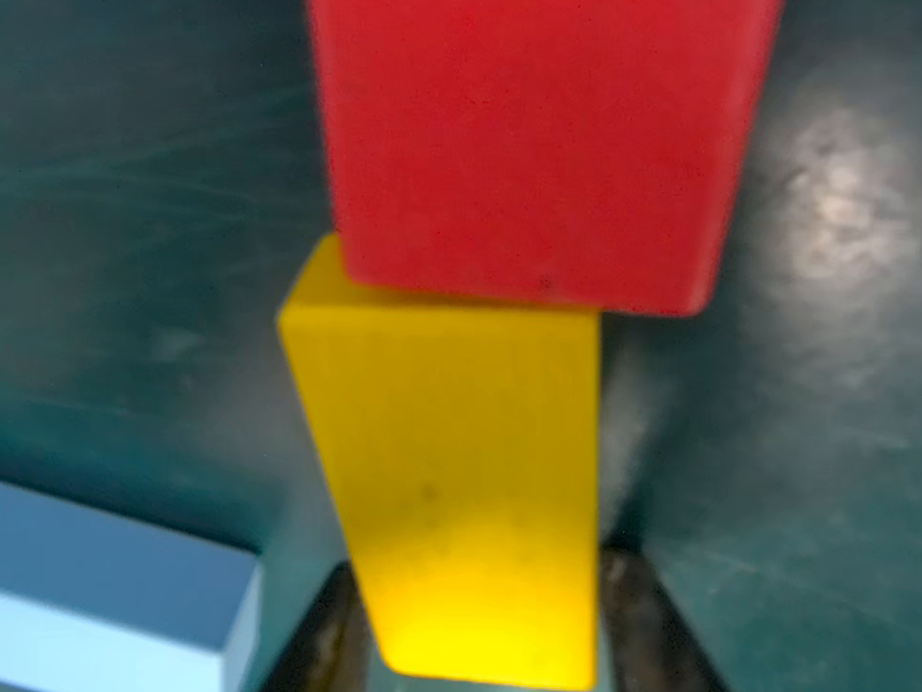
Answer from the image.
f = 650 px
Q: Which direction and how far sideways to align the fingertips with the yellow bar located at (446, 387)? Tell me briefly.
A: 0.7 centimeters left, approximately.
